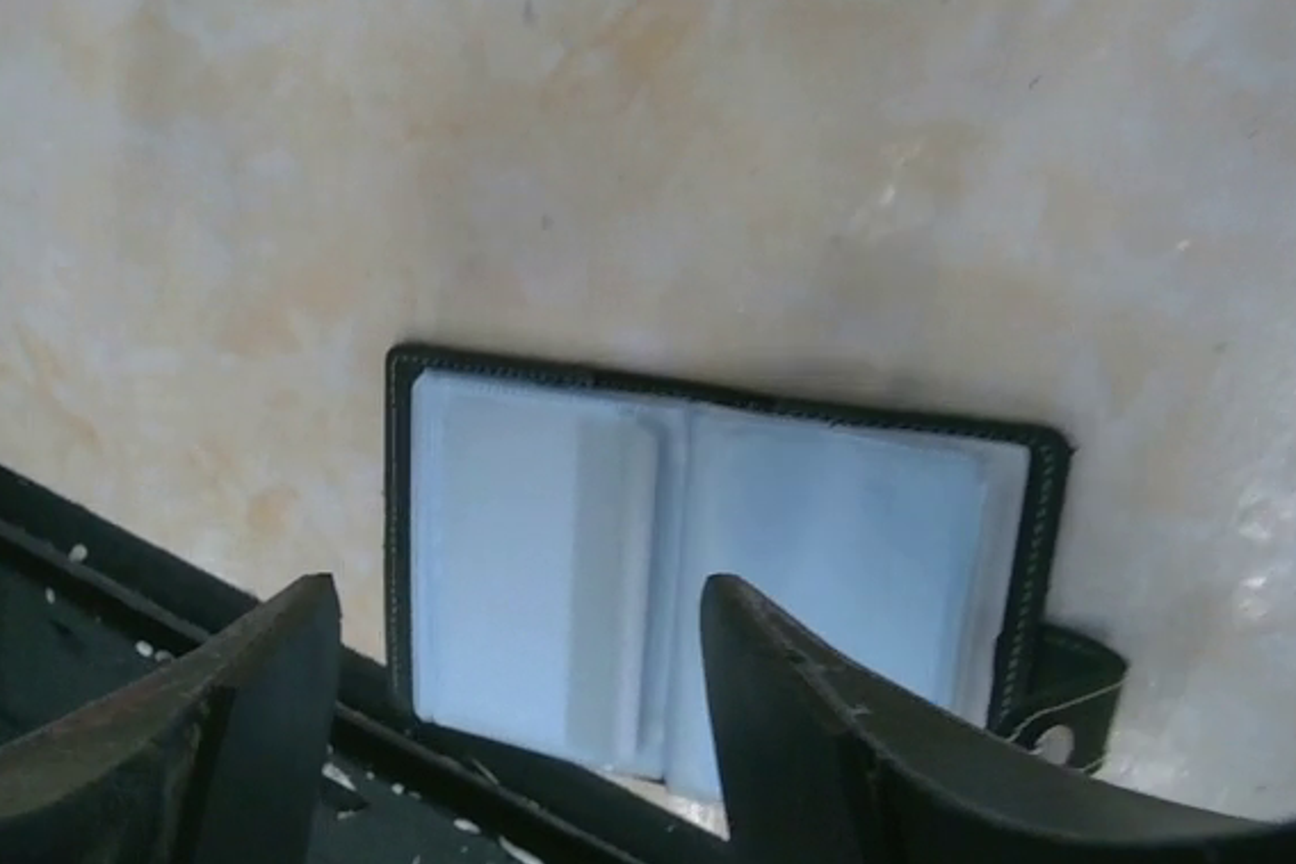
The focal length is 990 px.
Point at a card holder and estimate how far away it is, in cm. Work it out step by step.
Position in the image: (589, 484)
Edge pixels: (386, 548), (1042, 635)
Span in the image = √((1042 - 386)² + (635 - 548)²) = 662 px
True span ≈ 15.6 cm
Depth = focal length × true span / span in the image = 990 × 15.6 / 662 = 23.3 cm
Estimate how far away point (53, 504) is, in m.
0.336
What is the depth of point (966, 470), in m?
0.195
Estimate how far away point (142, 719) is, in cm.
8.9
